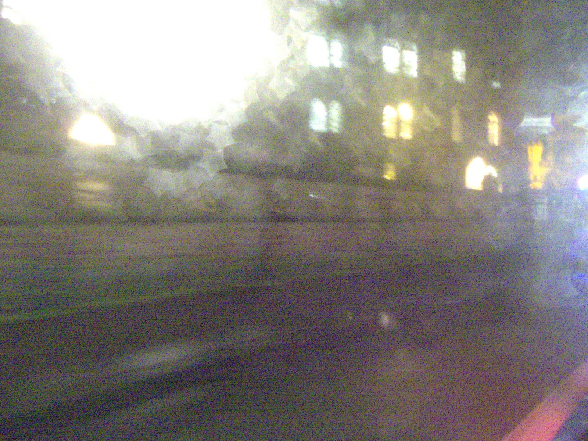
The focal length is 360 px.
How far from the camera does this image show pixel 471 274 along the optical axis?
8596 millimetres

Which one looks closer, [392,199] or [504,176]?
[392,199]

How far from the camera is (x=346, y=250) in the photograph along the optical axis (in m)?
8.50

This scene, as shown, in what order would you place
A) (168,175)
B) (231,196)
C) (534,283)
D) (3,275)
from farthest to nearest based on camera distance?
(534,283) > (231,196) > (168,175) > (3,275)

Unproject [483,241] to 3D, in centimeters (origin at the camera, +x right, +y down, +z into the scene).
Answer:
(677, 75, 1291)

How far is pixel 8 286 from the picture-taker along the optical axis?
4.56 meters

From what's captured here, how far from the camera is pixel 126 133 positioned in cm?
1928

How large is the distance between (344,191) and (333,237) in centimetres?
110

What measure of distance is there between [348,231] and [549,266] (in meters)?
6.42

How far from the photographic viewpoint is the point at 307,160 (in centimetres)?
2092

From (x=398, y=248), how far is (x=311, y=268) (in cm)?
316

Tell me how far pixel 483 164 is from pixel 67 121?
25.1m

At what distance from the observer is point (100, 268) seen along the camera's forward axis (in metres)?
5.29

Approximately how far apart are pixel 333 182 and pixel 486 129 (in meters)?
21.1

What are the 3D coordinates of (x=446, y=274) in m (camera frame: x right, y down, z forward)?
(3.56, 1.21, 8.42)

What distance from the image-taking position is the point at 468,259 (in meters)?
11.1

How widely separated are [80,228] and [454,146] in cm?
2441

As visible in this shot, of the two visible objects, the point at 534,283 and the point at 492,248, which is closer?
the point at 534,283

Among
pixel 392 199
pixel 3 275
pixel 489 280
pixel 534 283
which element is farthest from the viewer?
pixel 392 199

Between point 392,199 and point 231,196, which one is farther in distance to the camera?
point 392,199

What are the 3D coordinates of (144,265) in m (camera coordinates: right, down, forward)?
(-2.30, 0.67, 5.69)

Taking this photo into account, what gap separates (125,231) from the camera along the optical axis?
5497mm

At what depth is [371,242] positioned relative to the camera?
896cm
